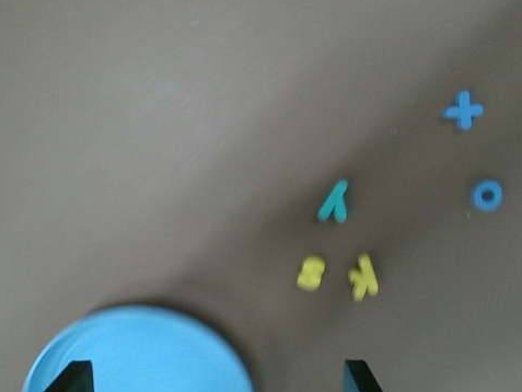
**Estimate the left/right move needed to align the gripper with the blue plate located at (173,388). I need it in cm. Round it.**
5 centimetres to the left

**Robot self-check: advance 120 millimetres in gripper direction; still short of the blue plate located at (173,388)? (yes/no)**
yes

